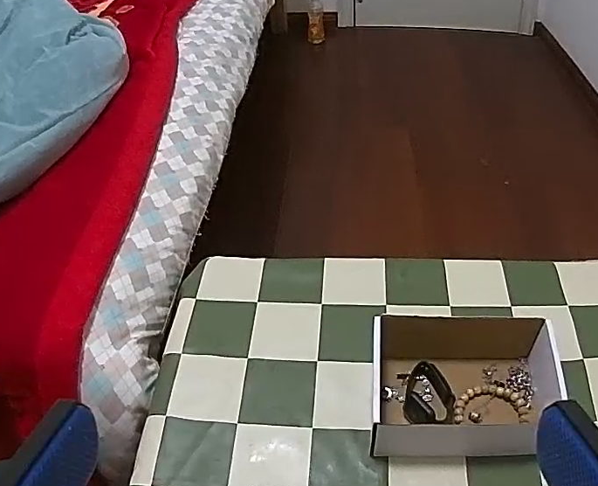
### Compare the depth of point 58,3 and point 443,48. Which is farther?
point 443,48

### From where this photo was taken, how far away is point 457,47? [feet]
7.2

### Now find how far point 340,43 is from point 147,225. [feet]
5.9

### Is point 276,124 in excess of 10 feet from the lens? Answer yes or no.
No.

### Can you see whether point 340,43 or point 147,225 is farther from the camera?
point 340,43

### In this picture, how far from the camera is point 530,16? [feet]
7.4

